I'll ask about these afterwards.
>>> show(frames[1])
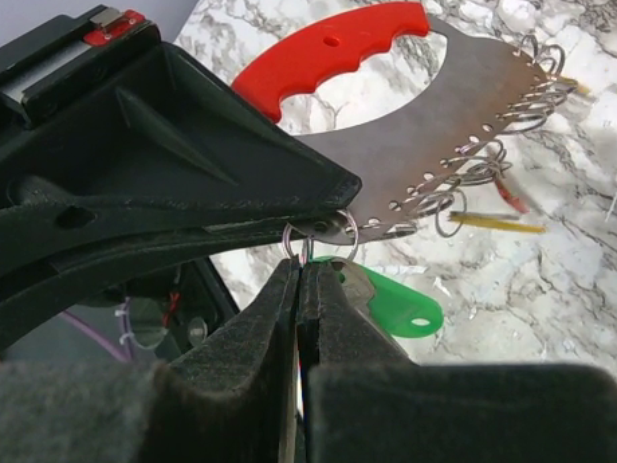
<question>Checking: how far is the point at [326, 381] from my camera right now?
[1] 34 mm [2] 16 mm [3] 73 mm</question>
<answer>1</answer>
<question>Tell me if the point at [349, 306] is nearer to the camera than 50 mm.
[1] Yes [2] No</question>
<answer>2</answer>
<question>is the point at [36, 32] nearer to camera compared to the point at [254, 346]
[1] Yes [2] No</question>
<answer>2</answer>
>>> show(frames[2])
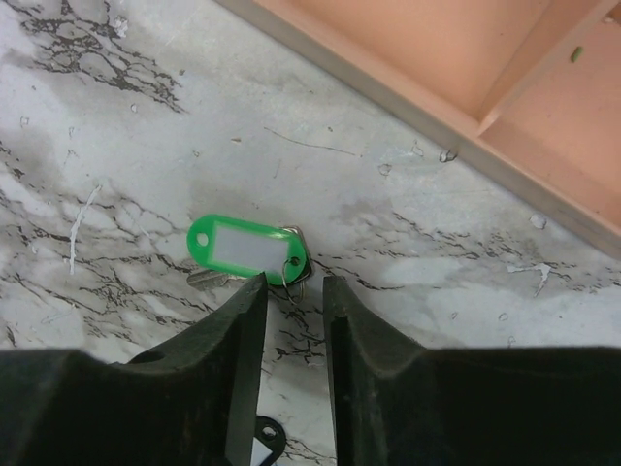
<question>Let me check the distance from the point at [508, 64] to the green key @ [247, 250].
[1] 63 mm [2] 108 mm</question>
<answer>2</answer>
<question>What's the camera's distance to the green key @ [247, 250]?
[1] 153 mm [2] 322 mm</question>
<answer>1</answer>
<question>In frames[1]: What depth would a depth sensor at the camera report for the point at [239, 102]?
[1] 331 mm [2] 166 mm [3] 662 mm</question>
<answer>2</answer>
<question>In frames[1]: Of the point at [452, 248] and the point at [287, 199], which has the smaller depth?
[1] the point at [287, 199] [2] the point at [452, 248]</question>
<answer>1</answer>
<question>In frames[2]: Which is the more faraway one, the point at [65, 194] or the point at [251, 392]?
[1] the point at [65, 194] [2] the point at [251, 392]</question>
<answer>1</answer>
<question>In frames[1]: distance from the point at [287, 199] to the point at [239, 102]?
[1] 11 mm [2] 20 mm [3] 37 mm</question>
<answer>3</answer>
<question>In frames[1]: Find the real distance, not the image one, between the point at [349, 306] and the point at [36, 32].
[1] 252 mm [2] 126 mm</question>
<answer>2</answer>
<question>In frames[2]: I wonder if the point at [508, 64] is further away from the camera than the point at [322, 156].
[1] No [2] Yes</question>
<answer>1</answer>
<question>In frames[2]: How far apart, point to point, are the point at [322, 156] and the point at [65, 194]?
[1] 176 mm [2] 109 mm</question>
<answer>2</answer>
